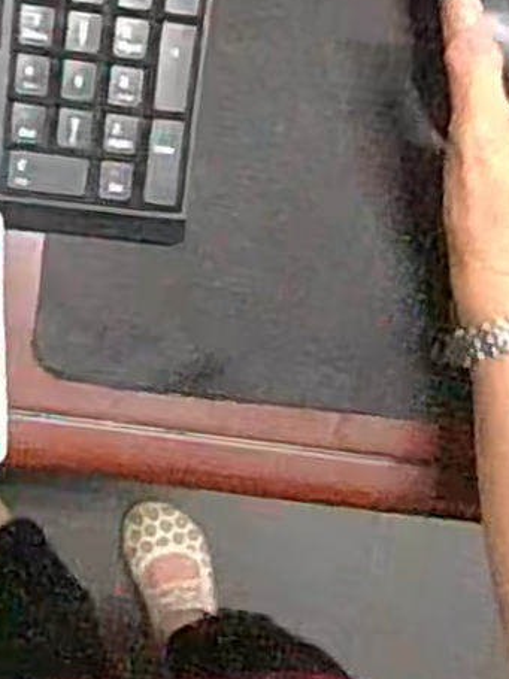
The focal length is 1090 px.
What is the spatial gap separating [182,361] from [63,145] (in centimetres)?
11.5

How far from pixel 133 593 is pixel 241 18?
33.19 inches

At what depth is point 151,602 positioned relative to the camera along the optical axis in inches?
46.81

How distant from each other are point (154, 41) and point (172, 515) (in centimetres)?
82.3

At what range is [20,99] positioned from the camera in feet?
1.45

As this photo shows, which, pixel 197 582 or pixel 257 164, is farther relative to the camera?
pixel 197 582

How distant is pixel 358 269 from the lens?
500mm

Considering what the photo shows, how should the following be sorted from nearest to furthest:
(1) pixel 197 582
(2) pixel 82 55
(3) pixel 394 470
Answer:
(2) pixel 82 55 → (3) pixel 394 470 → (1) pixel 197 582

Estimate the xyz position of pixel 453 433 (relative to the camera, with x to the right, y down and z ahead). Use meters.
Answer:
(0.087, 0.042, 0.492)

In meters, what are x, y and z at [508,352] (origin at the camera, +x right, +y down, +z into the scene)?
(0.101, 0.006, 0.449)

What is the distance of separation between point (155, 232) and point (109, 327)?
0.06m

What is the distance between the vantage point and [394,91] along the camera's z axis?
19.70 inches

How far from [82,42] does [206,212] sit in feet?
0.32

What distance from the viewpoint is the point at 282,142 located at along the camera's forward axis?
19.75 inches

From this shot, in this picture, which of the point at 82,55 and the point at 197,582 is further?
the point at 197,582

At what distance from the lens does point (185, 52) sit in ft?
1.48

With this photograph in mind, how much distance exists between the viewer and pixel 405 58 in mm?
499

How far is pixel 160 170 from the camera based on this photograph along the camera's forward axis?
17.92 inches

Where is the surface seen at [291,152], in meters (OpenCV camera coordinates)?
(0.016, -0.083, 0.502)

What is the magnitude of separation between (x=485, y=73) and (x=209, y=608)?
862 mm

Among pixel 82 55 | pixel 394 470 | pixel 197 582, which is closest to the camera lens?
pixel 82 55

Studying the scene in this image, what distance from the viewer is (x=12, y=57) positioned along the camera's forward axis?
0.44 metres

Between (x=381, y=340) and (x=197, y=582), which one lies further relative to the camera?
(x=197, y=582)
